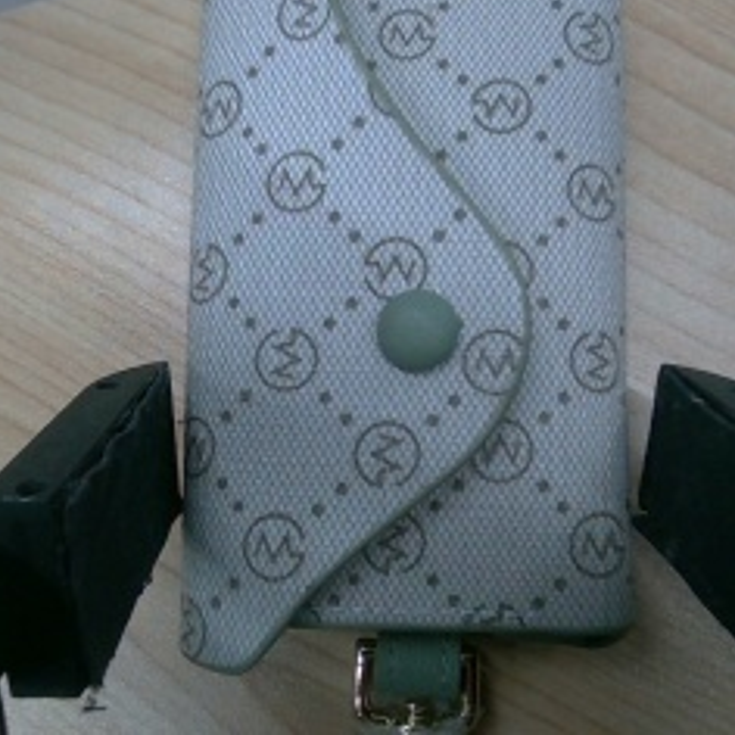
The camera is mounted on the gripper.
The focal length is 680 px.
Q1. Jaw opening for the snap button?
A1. 0.4 inches or so.

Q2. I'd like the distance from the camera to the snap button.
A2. The depth is 3.4 inches.

